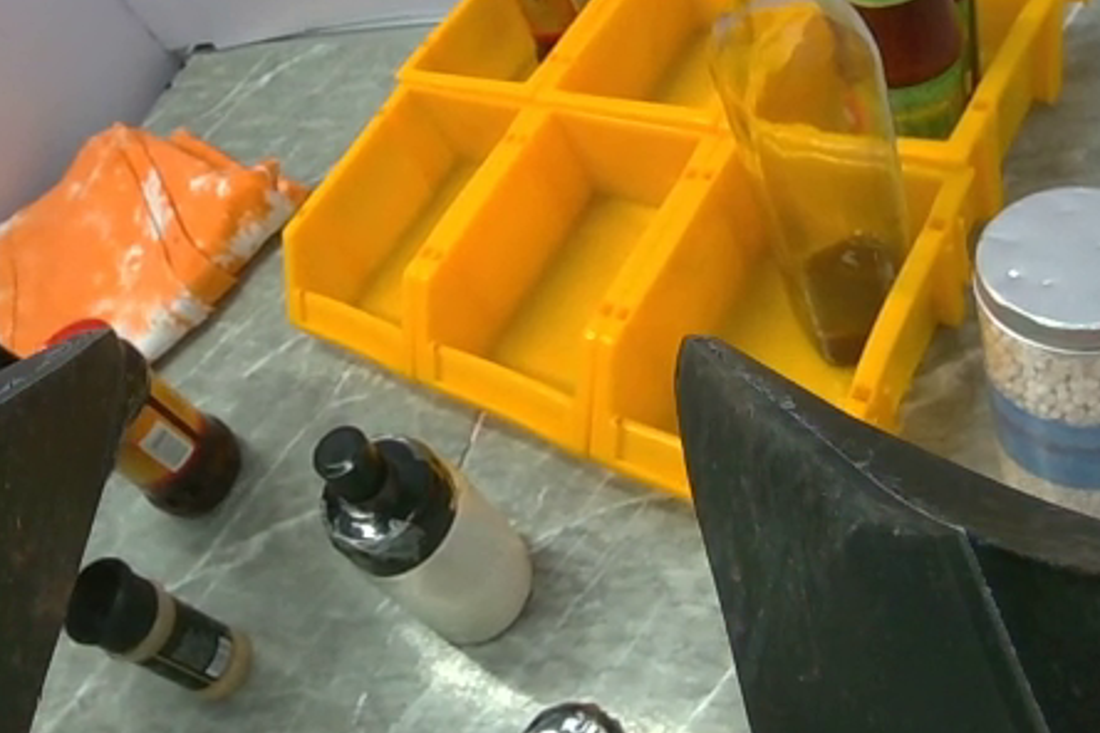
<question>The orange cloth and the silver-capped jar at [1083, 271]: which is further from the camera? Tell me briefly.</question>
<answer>Looks like the orange cloth.</answer>
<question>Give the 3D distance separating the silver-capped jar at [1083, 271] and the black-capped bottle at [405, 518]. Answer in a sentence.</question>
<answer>The distance is about 26.2 centimeters.</answer>
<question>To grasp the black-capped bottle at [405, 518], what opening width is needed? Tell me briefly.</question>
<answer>5.7 centimeters or so.</answer>
